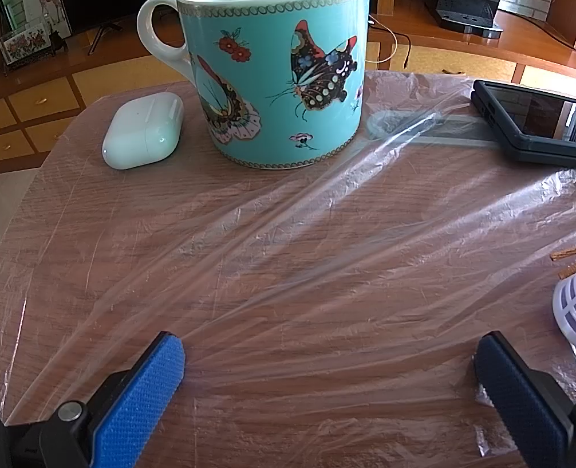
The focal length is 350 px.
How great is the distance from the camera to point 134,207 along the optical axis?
0.155m

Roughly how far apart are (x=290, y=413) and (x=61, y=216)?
14.9 cm

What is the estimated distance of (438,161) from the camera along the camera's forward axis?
0.511ft

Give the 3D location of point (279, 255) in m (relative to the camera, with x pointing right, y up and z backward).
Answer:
(-0.003, -0.008, -0.132)

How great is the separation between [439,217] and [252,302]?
82mm

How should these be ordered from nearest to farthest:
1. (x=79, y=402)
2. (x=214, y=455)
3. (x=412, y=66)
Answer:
(x=79, y=402), (x=214, y=455), (x=412, y=66)

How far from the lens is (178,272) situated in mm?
132

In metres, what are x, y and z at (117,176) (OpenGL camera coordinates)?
(-0.091, 0.030, -0.170)

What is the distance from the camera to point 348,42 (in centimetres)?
12.1

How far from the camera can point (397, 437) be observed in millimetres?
89

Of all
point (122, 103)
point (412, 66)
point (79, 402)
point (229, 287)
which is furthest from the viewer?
point (412, 66)

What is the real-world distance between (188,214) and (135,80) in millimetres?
1189

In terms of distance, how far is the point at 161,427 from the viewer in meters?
0.097

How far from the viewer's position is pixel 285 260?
0.429 feet

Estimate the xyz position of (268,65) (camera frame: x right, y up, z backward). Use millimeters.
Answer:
(-8, 61, -118)

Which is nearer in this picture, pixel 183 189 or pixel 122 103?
pixel 183 189

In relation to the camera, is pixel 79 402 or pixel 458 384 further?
pixel 458 384

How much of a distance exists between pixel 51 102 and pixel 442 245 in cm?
158.1

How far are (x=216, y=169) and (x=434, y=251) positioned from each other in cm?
10.4

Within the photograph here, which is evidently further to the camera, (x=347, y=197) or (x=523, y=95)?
(x=523, y=95)

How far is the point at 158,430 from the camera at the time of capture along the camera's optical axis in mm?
97

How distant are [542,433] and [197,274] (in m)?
0.123

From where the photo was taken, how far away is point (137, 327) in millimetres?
119
